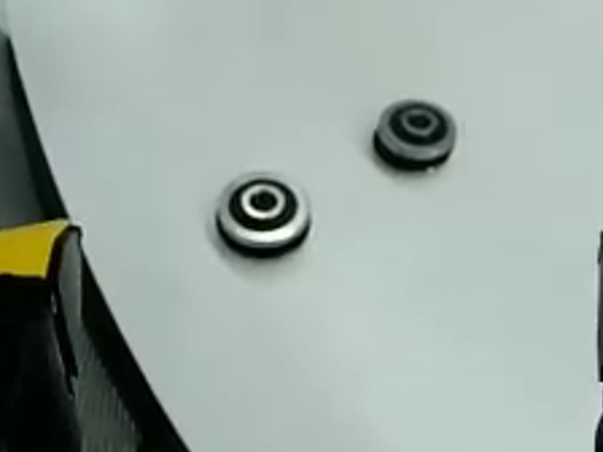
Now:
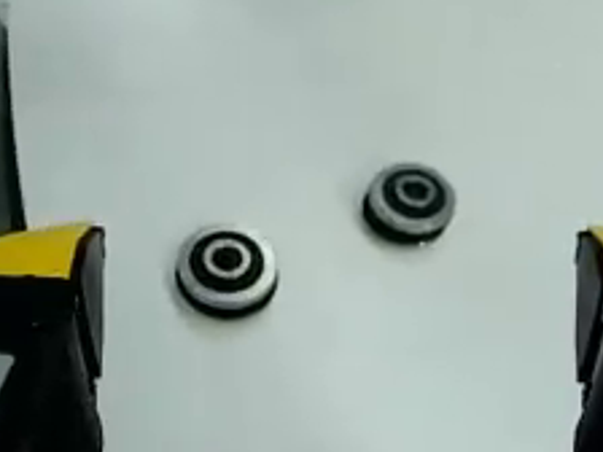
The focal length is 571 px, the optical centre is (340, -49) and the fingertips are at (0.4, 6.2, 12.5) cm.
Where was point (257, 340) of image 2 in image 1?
[295, 279]
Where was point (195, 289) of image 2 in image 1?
[235, 232]
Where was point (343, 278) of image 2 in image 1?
[365, 210]
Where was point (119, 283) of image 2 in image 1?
[163, 237]
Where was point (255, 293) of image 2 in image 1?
[291, 232]
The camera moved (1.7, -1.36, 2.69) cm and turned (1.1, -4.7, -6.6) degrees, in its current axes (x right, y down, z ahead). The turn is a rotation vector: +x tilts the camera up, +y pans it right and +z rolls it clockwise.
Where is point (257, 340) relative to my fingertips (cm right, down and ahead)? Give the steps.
Same point in image 1: (295, 279)
Lens distortion: too large to triangulate
Depth: about 19.1 cm
Right of the camera: about -3.4 cm
Down from the camera: about 15.8 cm
From the fingertips = (right, down, depth) - fingertips = (-3.4, 15.8, 19.1) - (0.4, 6.2, 12.5) = (-3.8, 9.6, 6.6) cm
If I closed now, would that point be between the fingertips? no
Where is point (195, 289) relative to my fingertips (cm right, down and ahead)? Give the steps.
Same point in image 1: (235, 232)
Lens distortion: too large to triangulate
Depth: about 19.2 cm
Right of the camera: about -5.7 cm
Down from the camera: about 13.3 cm
From the fingertips = (right, down, depth) - fingertips = (-5.7, 13.3, 19.2) - (0.4, 6.2, 12.5) = (-6.1, 7.1, 6.7) cm
If I closed now, would that point be between the fingertips? no
